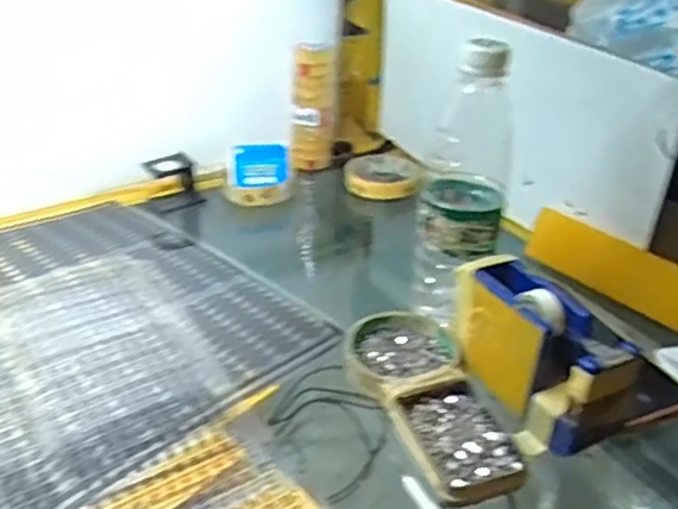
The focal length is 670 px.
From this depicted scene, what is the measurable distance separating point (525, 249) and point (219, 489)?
43.5cm

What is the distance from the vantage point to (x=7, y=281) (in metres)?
0.590

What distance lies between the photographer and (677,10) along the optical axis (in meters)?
0.615

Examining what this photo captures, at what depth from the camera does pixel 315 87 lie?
816mm

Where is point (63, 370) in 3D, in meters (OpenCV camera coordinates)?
(-0.199, 0.084, 0.488)

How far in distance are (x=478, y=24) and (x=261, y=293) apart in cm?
35.8

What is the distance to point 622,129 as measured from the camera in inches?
22.82

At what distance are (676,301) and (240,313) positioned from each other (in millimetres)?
391

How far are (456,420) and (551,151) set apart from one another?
31.8 cm

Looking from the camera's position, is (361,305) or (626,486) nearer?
(626,486)

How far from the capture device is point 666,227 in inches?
25.33

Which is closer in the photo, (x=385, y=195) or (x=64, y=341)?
(x=64, y=341)

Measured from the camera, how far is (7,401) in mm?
461

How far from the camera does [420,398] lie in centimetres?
47.8

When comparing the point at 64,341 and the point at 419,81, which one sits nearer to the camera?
the point at 64,341

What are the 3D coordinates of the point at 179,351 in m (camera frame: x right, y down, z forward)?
(-0.121, 0.074, 0.512)

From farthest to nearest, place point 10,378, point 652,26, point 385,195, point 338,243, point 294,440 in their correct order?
point 338,243 > point 385,195 > point 294,440 > point 652,26 > point 10,378

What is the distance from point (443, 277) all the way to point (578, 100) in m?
0.213

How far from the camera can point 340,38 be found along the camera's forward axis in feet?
2.944

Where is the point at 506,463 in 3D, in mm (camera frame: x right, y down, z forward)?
(105, 131, 424)

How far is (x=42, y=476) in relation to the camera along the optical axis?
0.405 meters

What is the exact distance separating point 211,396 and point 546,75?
0.418m

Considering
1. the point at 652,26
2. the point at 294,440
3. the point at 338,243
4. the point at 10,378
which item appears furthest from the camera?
the point at 338,243
